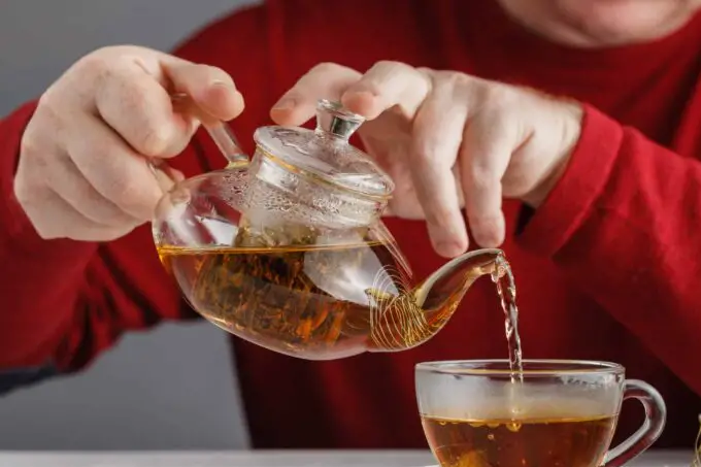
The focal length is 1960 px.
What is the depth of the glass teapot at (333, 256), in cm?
89.7
